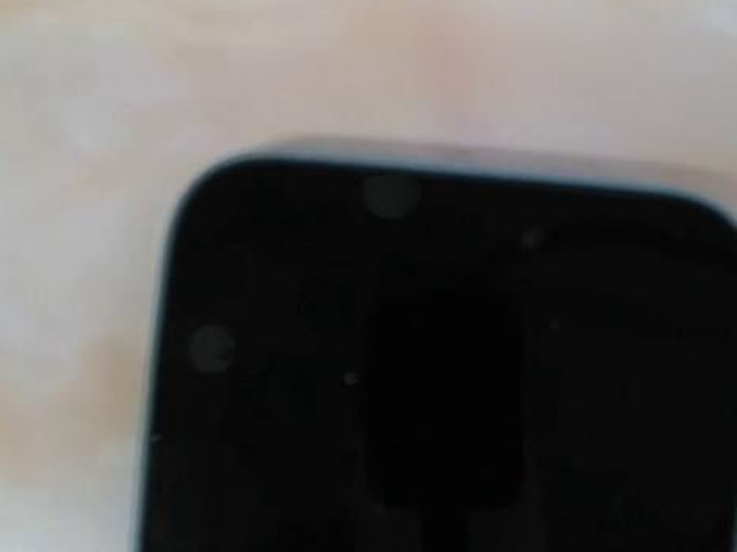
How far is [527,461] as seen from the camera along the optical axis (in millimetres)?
96

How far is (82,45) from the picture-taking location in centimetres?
10.7

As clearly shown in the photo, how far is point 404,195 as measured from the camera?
99mm

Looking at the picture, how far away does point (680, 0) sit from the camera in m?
0.106

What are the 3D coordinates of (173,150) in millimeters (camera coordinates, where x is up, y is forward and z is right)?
(16, 105, -26)

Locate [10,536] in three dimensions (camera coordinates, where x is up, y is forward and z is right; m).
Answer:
(-0.034, 0.100, -0.047)

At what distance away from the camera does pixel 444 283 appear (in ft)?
0.318

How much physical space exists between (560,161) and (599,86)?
0.012m

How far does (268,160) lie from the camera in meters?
0.099

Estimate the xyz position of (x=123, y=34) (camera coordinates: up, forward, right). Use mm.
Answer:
(33, 107, -34)

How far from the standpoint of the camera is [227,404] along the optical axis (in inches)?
3.80

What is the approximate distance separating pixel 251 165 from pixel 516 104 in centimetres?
3.5

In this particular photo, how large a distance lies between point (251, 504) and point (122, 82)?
2.28 inches

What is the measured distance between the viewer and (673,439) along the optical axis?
0.096 meters

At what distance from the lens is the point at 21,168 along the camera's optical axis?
4.14 inches

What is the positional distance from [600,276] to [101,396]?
65mm

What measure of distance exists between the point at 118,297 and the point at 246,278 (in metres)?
0.019

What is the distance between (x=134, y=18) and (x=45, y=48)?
0.52 inches
